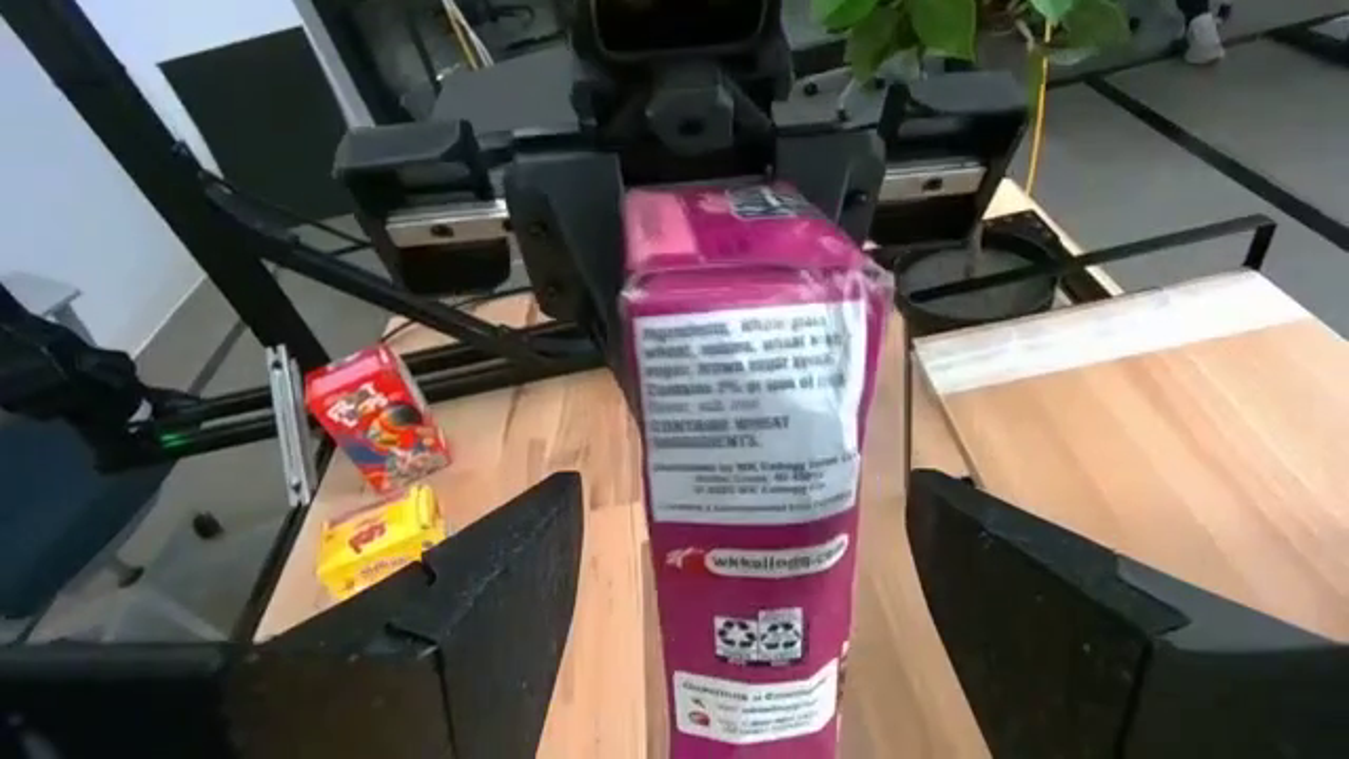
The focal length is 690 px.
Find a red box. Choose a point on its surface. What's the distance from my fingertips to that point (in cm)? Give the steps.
Where the fingertips would meet: pixel (754, 496), depth ~ 10.9 cm
Red box: pixel (363, 393), depth ~ 56.6 cm
Ahead = object depth - fingertip depth = 56.6 - 10.9 = 45.7 cm
Right of the fingertips ~ -28.0 cm
Down from the fingertips ~ -0.8 cm
Total distance = sqrt(ahead**2 + right**2 + down**2) = sqrt(45.7**2 + (-28.0)**2 + (-0.8)**2) = 53.6 cm
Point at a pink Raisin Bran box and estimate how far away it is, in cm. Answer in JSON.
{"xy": [755, 294], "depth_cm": 8.3}
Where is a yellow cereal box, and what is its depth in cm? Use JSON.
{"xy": [382, 536], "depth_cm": 41.7}
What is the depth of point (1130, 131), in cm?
245.6
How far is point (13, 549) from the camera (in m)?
1.16
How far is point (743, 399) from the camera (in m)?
0.09
